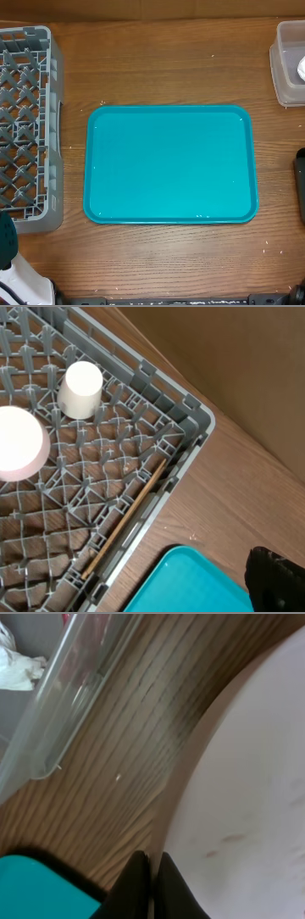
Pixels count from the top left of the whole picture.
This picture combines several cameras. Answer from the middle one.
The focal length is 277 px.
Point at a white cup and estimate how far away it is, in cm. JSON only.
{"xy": [79, 389], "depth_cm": 41.7}
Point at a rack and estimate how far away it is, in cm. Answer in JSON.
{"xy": [184, 408], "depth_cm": 49.5}
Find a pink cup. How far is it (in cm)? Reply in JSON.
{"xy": [10, 442], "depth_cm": 39.9}
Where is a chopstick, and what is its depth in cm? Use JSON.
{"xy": [124, 518], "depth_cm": 48.0}
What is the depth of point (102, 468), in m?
0.50
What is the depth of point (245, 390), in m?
0.52
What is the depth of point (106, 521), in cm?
48.0
